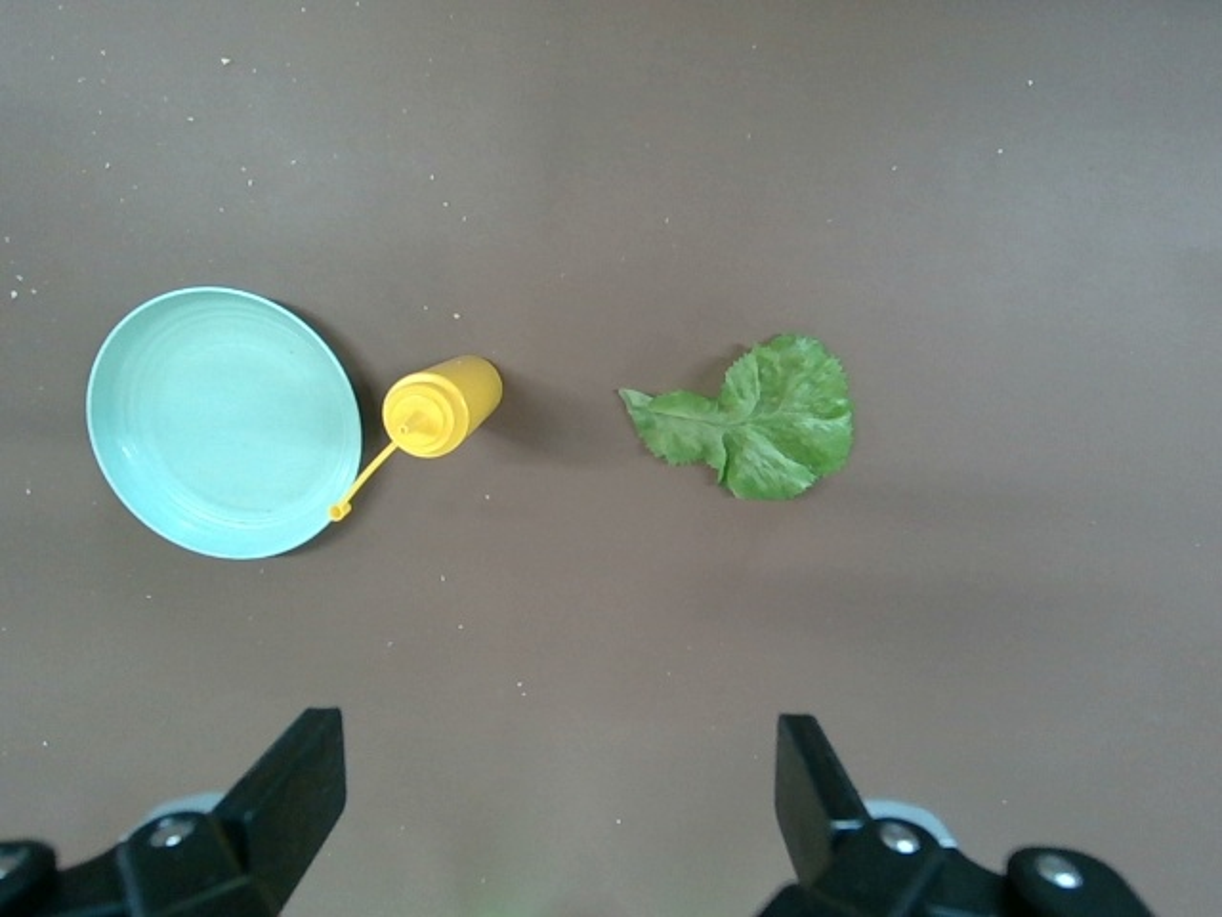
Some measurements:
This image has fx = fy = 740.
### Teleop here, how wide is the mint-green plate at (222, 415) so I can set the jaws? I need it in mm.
Roughly 194 millimeters.

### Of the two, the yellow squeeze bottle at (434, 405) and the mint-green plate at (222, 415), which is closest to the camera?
That's the yellow squeeze bottle.

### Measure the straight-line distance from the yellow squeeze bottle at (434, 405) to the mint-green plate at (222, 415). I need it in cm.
About 24.6 centimeters, straight-line.

